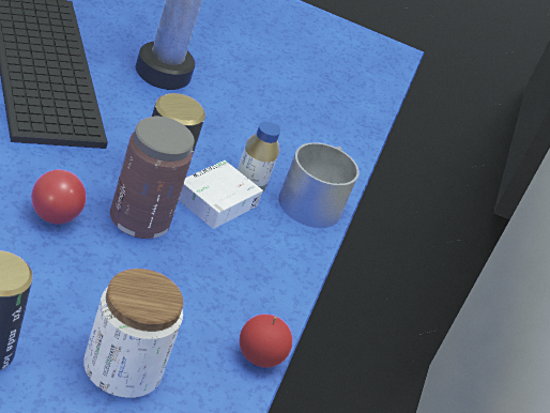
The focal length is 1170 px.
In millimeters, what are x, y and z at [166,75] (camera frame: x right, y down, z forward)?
(-159, -192, 1709)

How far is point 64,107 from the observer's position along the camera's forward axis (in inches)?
62.69

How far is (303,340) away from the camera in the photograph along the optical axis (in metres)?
2.388

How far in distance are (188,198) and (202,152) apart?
0.429 ft

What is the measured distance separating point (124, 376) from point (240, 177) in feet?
1.377

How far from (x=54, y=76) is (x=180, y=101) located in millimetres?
244

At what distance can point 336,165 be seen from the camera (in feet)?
5.297

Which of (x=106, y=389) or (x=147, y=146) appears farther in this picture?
(x=147, y=146)

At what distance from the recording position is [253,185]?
1.561m

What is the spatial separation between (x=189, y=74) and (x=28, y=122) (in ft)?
0.946

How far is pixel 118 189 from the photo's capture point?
1.436m

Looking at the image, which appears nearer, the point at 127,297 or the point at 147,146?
the point at 127,297

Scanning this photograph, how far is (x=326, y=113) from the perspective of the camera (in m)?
1.809

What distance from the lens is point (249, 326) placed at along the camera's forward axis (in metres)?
1.328

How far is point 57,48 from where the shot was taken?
169.7 cm

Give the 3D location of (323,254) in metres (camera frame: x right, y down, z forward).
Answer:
(0.064, 0.062, 1.543)
